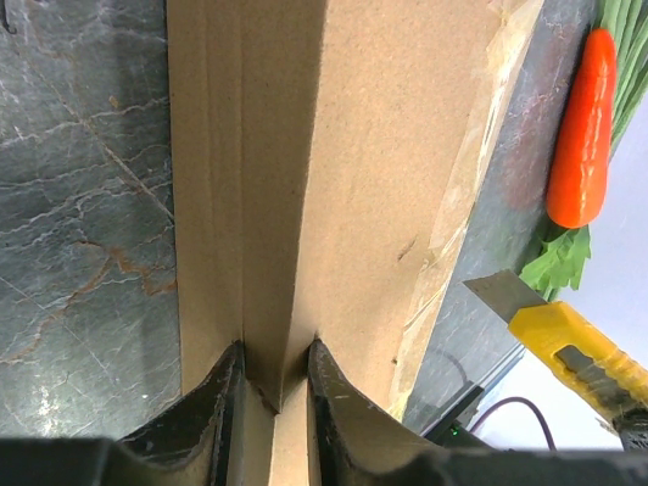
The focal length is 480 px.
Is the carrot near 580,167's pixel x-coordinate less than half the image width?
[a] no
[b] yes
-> [a]
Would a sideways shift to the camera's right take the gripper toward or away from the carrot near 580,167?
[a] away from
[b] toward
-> [b]
